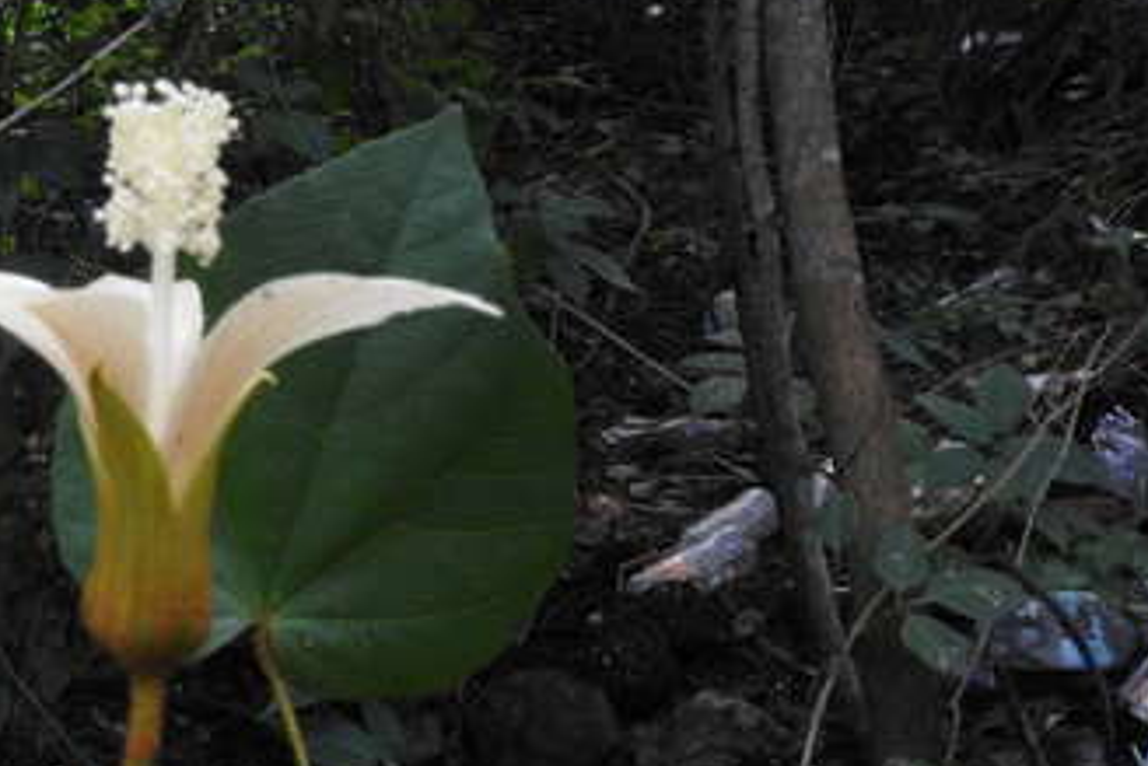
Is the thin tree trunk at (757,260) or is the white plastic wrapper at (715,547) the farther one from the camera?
the white plastic wrapper
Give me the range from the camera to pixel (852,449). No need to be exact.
2.1 meters
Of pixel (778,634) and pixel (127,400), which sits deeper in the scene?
pixel (778,634)
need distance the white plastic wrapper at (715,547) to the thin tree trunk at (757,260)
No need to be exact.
0.7 meters
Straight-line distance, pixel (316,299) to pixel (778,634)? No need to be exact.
1.8 meters
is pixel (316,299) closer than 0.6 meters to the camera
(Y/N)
N
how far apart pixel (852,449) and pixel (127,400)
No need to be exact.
1.2 meters
